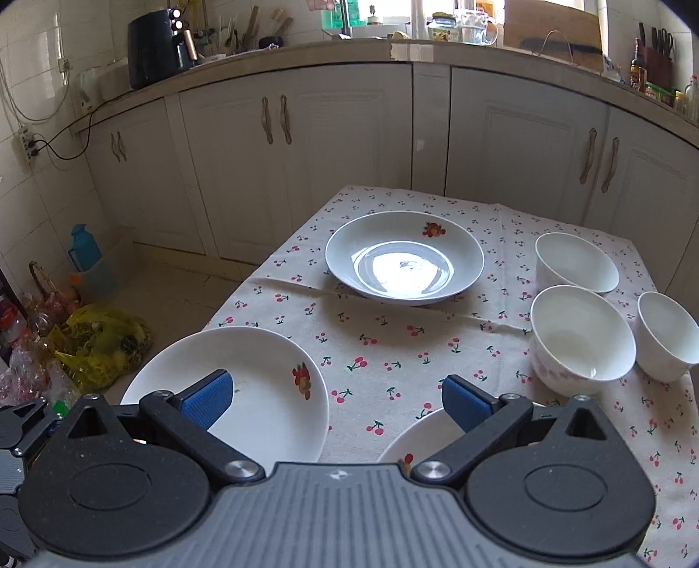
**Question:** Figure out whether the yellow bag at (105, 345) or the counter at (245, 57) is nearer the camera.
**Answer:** the counter

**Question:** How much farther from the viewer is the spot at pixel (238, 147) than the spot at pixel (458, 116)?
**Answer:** 10.8 inches

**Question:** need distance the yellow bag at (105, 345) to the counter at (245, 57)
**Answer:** 39.2 inches

